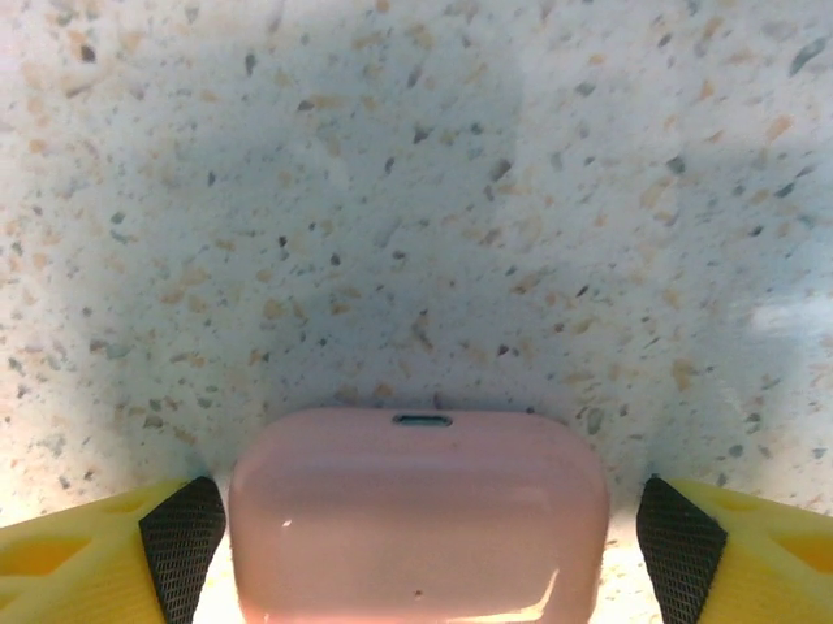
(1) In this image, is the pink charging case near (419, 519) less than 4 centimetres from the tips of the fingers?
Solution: yes
